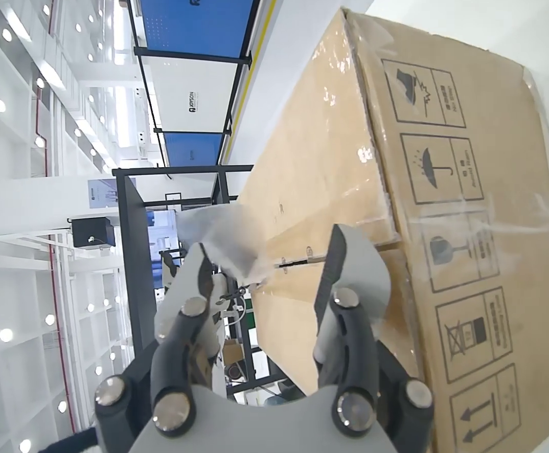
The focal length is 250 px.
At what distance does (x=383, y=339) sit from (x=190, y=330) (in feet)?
0.304

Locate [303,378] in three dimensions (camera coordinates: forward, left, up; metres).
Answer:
(0.215, -0.026, -0.136)

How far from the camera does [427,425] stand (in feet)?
0.194

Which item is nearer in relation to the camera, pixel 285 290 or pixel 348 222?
pixel 348 222

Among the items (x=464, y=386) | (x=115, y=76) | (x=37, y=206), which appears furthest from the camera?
(x=115, y=76)

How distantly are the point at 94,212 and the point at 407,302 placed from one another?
4137 millimetres

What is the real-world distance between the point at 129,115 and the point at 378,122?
6409 millimetres

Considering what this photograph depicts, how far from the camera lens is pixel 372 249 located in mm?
98

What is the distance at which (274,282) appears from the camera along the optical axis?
0.882 ft

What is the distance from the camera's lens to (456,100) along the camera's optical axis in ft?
0.430

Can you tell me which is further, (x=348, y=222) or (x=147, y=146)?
(x=147, y=146)

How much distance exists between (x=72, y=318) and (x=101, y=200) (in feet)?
7.484

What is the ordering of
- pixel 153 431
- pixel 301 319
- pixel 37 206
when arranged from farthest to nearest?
pixel 37 206 > pixel 301 319 > pixel 153 431

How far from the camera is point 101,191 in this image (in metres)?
3.385

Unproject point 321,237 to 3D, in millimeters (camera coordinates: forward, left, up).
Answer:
(166, -31, -9)

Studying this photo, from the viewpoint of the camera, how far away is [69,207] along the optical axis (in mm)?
3275

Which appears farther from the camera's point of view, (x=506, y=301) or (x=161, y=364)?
(x=506, y=301)

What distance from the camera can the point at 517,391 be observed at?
0.369 feet

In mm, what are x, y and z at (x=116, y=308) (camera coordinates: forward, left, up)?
(5061, 3310, -1728)

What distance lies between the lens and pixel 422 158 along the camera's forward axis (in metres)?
0.117

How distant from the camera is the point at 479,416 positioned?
0.104 m

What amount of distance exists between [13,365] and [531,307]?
5.093m

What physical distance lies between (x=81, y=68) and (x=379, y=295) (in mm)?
6489
